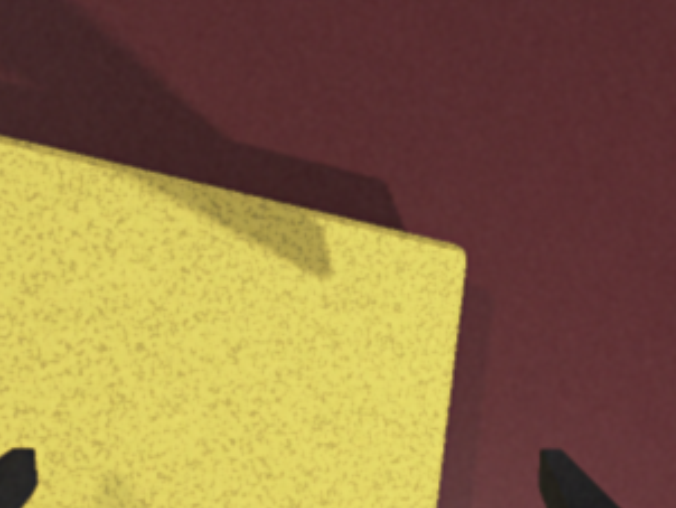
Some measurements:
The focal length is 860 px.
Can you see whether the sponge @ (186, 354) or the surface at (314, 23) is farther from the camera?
surface at (314, 23)

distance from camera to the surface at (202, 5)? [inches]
8

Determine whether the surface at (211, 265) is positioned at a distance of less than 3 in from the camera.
no

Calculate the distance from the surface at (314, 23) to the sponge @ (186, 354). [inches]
4

